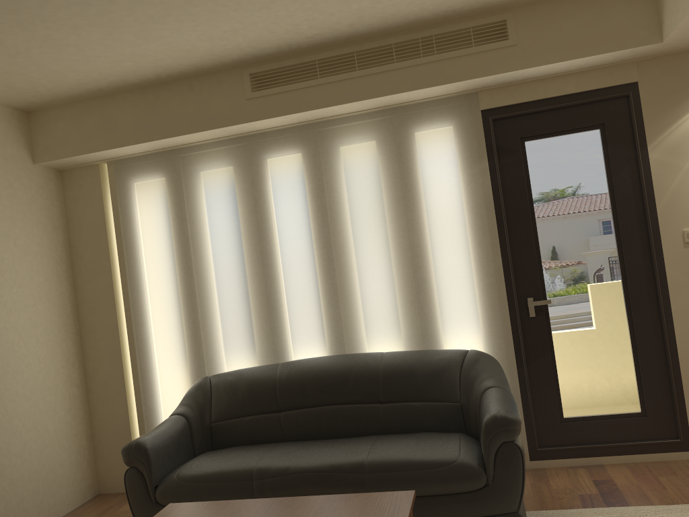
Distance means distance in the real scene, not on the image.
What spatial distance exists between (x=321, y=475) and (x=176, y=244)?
2.18 m

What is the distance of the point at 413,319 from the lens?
13.7 ft

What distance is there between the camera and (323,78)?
13.2 ft

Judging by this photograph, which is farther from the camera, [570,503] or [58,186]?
[58,186]

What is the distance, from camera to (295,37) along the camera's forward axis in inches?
149

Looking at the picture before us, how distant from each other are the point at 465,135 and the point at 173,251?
2.34m

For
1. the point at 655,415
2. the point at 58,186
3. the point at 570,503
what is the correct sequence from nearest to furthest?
the point at 570,503 → the point at 655,415 → the point at 58,186

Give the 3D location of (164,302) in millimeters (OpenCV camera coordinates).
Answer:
(-1385, 339, 4593)

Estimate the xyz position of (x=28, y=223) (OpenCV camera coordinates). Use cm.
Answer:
(-232, -25, 438)

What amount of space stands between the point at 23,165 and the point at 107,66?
1142mm

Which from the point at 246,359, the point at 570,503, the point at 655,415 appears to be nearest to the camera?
the point at 570,503

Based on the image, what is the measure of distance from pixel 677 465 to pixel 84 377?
14.1 feet

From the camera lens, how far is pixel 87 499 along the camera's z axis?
4592 mm

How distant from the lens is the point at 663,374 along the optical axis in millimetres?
3887

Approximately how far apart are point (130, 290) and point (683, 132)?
407 centimetres

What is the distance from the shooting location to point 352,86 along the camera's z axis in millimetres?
3997

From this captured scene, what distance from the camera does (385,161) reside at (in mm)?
4232

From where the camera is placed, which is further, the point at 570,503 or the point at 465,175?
the point at 465,175

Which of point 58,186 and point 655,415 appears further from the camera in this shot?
point 58,186

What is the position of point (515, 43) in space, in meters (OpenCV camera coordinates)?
(1.08, -1.36, 3.77)

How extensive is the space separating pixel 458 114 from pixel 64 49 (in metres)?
2.53

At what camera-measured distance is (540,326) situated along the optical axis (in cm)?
405

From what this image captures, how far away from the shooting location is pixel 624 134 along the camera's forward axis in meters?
3.94
